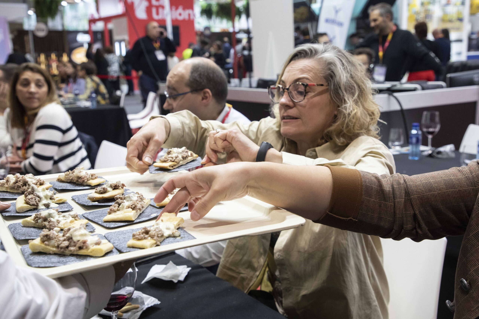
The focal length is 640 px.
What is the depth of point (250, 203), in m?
0.95
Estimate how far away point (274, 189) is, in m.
0.91
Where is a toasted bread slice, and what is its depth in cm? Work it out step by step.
Location: (89, 251)
Opposite edges: (28, 246), (111, 249)
Size in pixels = √((111 - 28)² + (249 - 246)²) = 83 px
Actual size ≈ 10.5 cm
Depth = focal length × actual size / size in pixels = 640 × 10.5 / 83 = 81.0 cm
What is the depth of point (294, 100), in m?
1.20
